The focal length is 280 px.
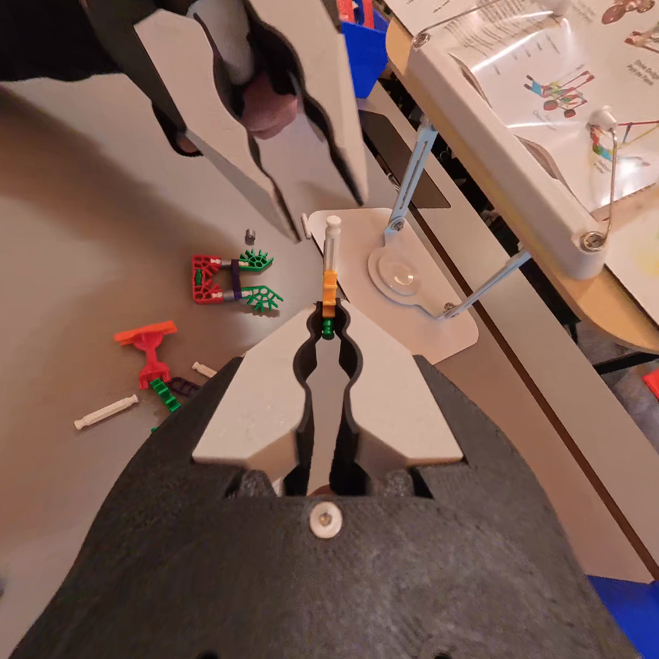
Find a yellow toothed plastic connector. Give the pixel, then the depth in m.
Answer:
[329,292], 0.128 m

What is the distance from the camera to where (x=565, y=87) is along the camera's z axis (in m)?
0.18

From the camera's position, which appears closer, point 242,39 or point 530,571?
point 530,571

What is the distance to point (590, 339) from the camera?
2224 mm

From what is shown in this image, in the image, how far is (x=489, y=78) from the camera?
0.617ft

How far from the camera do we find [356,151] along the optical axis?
0.12 m

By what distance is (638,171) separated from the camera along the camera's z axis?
156 mm

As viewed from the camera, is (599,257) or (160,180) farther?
(160,180)

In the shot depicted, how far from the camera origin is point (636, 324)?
152mm

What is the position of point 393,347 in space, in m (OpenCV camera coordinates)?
(0.023, 0.007, 0.099)

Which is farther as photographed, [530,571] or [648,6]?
[648,6]

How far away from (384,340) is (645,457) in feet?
1.71

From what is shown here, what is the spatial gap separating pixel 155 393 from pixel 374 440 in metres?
0.18

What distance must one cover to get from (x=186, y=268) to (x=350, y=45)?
470 millimetres

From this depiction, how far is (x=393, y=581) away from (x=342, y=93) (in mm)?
158

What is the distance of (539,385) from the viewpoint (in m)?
0.36

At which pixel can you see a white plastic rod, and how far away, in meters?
[332,242], 0.116 meters

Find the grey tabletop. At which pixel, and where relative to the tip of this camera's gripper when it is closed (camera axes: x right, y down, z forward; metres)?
(89, 199), offset (-0.209, -0.098, 0.088)

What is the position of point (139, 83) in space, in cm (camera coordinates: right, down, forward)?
(-7.9, -10.1, 11.4)

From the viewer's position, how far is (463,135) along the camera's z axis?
0.20 meters
